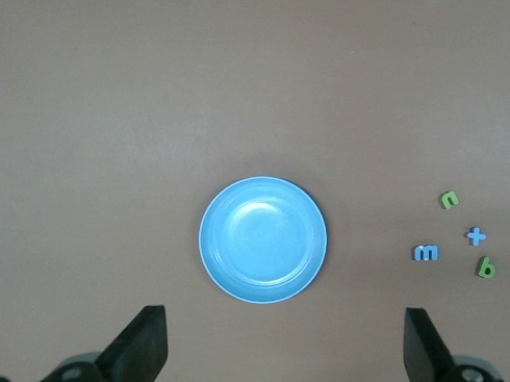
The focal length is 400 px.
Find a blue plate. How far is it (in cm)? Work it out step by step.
Pixel: (261, 236)
Endpoints: (199, 240), (326, 240)
Size in the image = 326 − 199 = 127 px
Real size ≈ 19.9 cm
Depth = focal length × real size ÷ size in the image = 400 × 19.9 ÷ 127 = 62.7 cm
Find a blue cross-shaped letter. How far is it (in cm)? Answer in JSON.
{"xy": [475, 235], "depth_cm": 65.7}
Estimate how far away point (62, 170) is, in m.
0.65
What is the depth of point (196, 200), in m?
0.65
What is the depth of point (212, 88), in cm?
65.1
